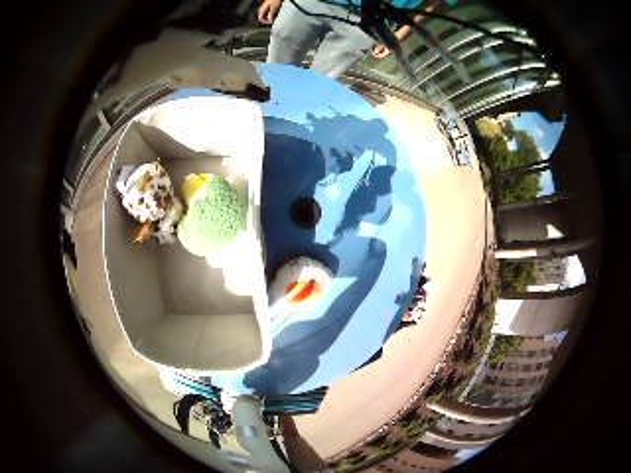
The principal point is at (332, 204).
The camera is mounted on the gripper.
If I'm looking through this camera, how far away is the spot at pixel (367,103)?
Around 19.1 inches.
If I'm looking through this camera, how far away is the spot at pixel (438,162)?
Around 99.3 inches.
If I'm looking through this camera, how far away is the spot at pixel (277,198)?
Around 12.2 inches.
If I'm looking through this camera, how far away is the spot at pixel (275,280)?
Around 9.9 inches.
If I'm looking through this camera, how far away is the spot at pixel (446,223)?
Around 93.8 inches.
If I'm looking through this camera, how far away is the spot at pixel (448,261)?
Around 92.4 inches.
